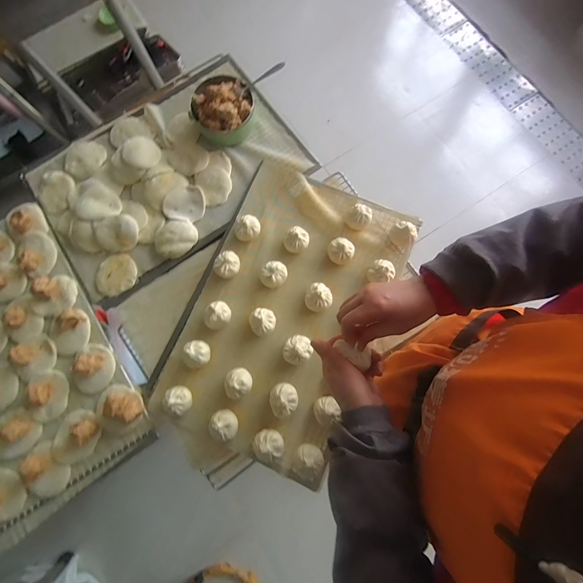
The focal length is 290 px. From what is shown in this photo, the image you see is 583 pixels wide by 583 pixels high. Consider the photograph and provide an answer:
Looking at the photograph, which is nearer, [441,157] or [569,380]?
[569,380]

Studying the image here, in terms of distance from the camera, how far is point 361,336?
382 millimetres

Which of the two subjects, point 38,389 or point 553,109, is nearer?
point 38,389

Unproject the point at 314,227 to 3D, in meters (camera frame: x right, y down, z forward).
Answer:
(0.052, -0.144, 0.662)

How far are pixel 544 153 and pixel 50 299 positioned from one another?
2182mm

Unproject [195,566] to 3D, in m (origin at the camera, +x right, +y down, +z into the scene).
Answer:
(-0.494, 1.422, 1.522)

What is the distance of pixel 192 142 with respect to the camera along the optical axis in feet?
2.352

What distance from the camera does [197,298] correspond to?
638mm

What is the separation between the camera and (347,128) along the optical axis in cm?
163.4

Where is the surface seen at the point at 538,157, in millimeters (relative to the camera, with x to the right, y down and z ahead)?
(1292, -702, 1541)

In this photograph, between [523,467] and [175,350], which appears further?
[175,350]

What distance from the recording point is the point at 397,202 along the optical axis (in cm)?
176.0

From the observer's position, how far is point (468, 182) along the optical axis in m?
1.648

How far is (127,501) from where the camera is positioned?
149.9cm

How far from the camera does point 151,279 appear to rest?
65.4 centimetres

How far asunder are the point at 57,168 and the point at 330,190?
659 mm

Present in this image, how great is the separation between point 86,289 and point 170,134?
0.418 metres

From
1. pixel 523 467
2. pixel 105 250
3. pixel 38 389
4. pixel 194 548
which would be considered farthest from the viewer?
pixel 194 548

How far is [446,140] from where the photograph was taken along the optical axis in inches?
64.24

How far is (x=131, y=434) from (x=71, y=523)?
1.210 meters

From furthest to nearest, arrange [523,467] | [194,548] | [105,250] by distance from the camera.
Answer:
[194,548] → [105,250] → [523,467]

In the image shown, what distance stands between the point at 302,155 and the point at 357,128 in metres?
1.158

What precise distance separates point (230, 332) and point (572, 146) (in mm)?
2003
